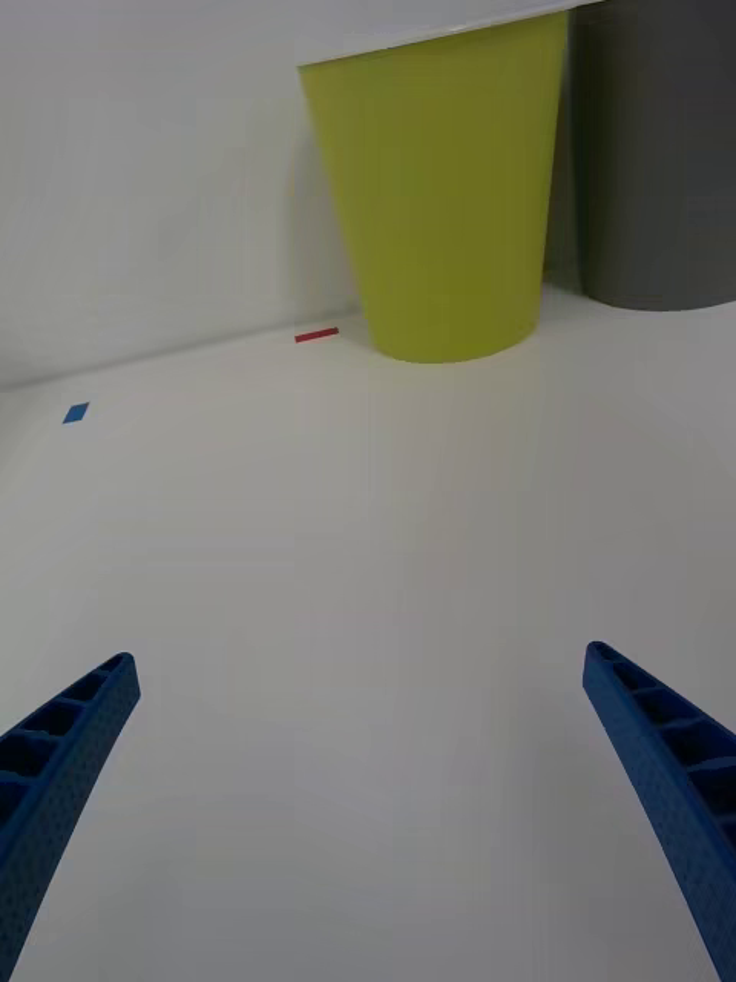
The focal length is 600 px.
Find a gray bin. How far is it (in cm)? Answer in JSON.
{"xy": [661, 155], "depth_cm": 45.8}
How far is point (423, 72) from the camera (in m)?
0.378
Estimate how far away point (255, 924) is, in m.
0.206
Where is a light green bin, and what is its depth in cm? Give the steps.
Location: (445, 201)
Edges: (433, 39), (498, 352)
Size in the image = √((498 - 433)² + (352 - 39)²) = 320 px
Physical size ≈ 23.1 cm
Distance = focal length × physical size / size in the image = 600 × 23.1 / 320 = 43.3 cm
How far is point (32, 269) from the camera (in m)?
0.588
